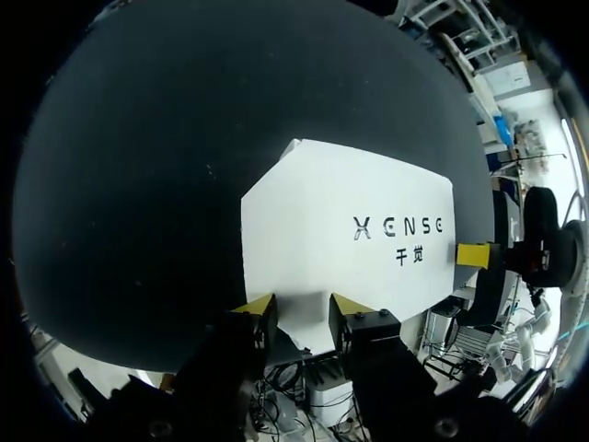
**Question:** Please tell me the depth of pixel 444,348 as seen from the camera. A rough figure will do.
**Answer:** 1.06 m

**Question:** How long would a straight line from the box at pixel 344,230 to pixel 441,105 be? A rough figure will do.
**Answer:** 0.41 m

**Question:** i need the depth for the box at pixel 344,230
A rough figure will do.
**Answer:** 0.12 m

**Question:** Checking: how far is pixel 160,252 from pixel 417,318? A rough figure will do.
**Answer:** 1.76 m

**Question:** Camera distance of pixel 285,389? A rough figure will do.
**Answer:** 0.77 m

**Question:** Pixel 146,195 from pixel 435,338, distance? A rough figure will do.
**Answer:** 1.87 m

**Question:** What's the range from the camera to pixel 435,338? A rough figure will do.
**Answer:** 1.15 m

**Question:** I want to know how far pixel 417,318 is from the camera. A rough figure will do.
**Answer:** 1.30 m

